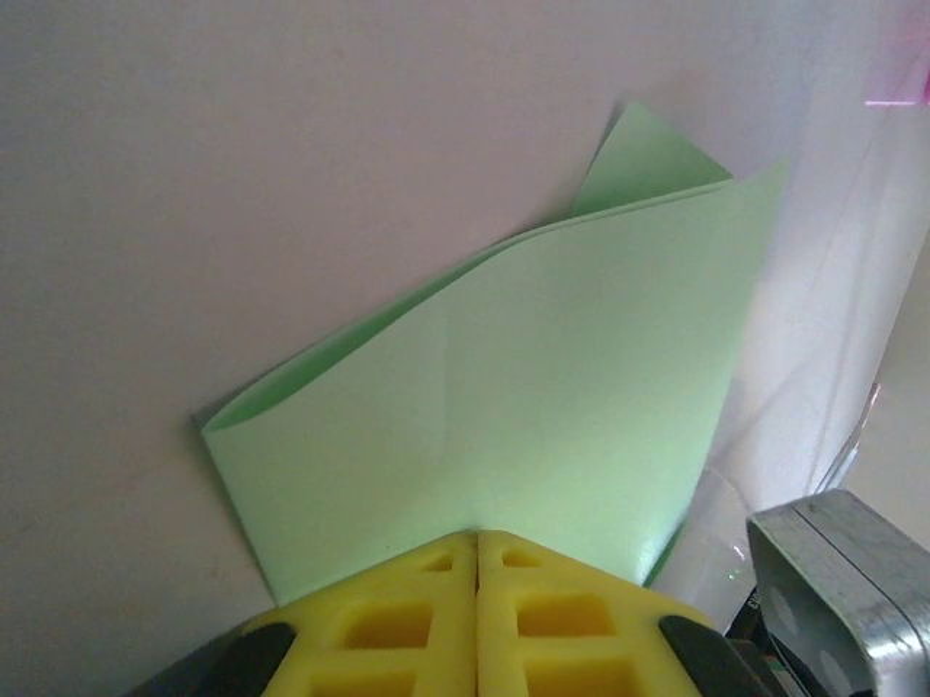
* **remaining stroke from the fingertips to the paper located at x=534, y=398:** 1.0 centimeters
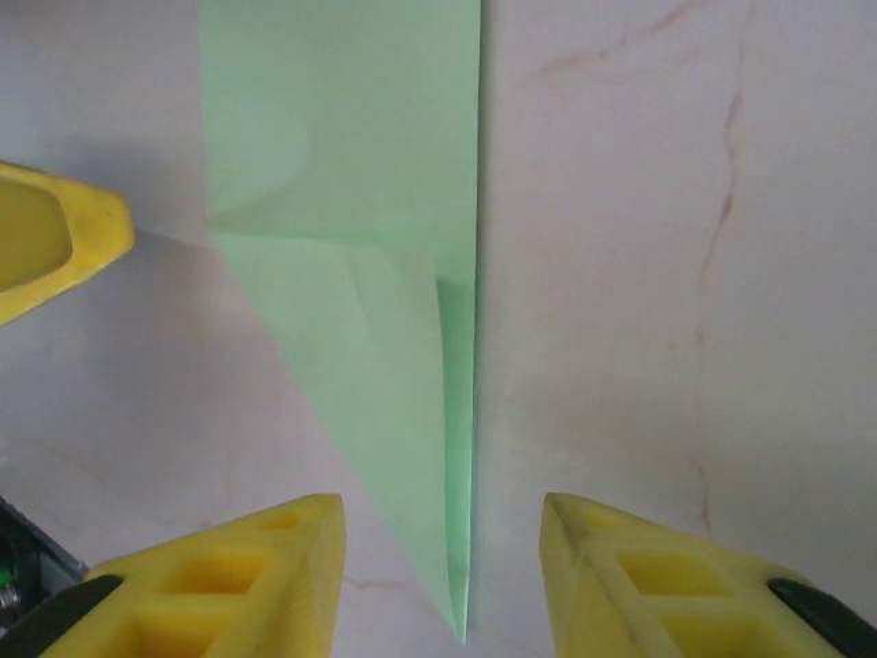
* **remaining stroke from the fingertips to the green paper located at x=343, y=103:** 7.5 centimeters
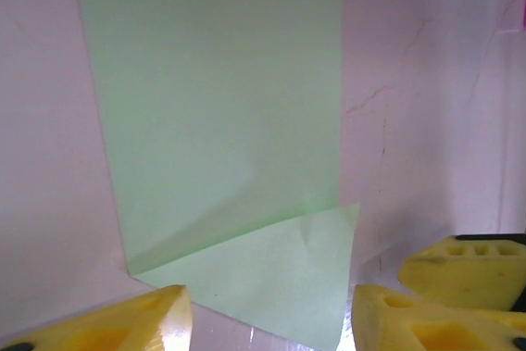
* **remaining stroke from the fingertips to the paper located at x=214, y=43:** 5.1 centimeters
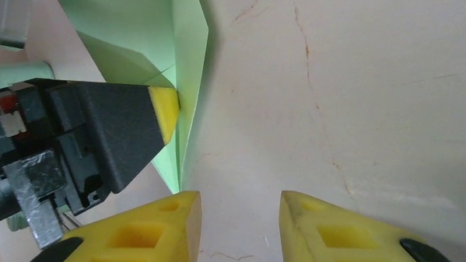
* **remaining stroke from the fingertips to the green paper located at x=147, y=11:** 12.3 centimeters
